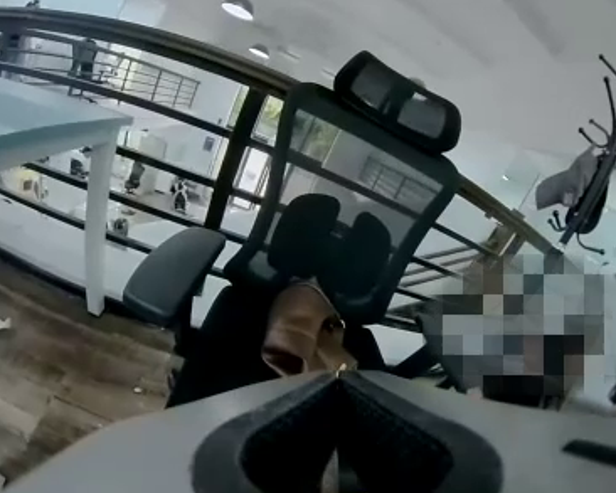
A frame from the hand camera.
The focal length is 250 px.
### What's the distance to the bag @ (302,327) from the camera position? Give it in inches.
The depth is 20.8 in.

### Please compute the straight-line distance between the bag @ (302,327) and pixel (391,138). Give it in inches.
~20.0 in

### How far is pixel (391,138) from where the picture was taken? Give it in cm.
The depth is 60.0 cm.

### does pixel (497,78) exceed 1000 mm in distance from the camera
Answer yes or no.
Yes.

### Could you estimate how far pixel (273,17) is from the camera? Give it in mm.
3834 mm, roughly.

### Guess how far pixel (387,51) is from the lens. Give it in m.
The depth is 3.806 m.

